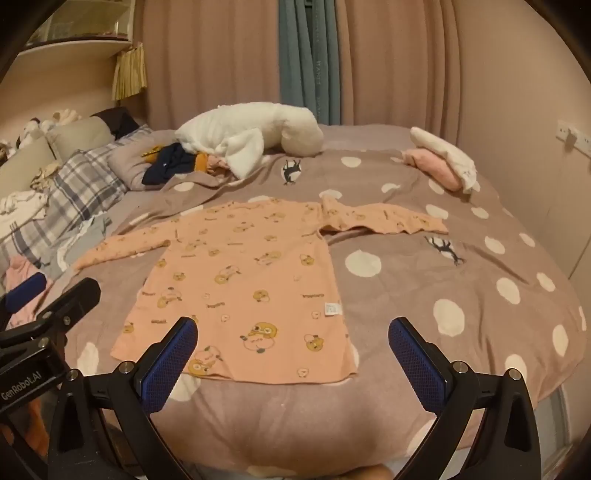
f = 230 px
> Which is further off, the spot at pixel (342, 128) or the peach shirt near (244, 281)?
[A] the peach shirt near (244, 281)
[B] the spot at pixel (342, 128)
[B] the spot at pixel (342, 128)
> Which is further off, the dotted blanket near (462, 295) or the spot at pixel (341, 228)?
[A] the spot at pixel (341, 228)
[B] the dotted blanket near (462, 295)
[A] the spot at pixel (341, 228)
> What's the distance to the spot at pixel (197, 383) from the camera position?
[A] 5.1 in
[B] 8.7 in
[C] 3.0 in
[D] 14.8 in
[B] 8.7 in
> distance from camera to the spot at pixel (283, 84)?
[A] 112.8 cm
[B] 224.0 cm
[A] 112.8 cm
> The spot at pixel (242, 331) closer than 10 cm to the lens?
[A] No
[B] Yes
[A] No
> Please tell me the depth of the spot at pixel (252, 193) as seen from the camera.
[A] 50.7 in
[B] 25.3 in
[B] 25.3 in
